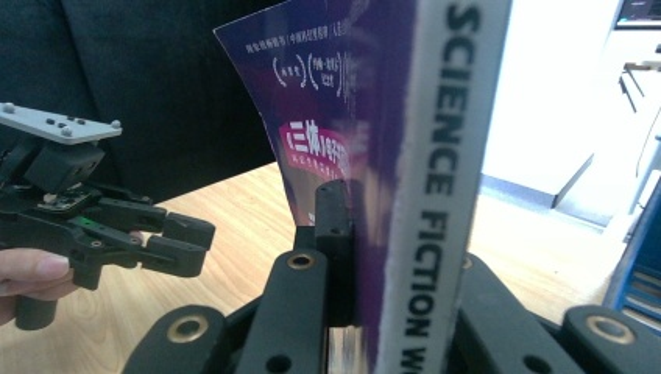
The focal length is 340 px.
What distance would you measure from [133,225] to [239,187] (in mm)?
302

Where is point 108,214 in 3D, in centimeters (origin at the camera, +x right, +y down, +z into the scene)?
(-17.1, 2.1, 26.0)

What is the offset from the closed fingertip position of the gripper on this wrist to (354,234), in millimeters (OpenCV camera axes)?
(-3, 5, -34)

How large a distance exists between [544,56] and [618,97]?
1.080 metres

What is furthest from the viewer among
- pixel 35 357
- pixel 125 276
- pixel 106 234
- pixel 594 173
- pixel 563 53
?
pixel 594 173

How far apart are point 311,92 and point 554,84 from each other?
1.813 meters

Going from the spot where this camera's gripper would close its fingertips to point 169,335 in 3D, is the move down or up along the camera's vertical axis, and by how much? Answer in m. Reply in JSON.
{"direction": "down", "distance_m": 0.017}

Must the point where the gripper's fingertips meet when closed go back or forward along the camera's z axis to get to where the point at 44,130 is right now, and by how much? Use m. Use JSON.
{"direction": "forward", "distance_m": 0.091}

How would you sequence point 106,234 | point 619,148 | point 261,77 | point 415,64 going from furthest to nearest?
point 619,148 > point 106,234 > point 261,77 > point 415,64

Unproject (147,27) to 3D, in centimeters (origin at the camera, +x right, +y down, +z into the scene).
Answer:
(-57.4, -50.1, 105.8)

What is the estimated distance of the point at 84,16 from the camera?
3.151 feet

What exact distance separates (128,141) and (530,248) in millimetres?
1197

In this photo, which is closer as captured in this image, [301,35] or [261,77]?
[301,35]

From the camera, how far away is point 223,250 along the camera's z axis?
41.8 centimetres

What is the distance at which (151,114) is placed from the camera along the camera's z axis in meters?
1.154

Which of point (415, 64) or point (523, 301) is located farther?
point (523, 301)

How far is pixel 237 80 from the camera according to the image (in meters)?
1.310

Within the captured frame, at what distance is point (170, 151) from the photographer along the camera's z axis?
1.237 meters

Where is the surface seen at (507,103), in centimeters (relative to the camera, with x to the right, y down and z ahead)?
(89.8, -42.0, 170.6)

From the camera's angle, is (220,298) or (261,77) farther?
(220,298)

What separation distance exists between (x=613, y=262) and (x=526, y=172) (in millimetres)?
1521

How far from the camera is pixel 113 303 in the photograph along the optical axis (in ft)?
1.121

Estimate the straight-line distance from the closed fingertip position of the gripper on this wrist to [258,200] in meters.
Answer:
0.435

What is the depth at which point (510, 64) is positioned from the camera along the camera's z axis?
5.405 feet

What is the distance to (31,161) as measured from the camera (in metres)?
0.210

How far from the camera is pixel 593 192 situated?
1.771 metres

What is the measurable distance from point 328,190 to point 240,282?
0.967ft
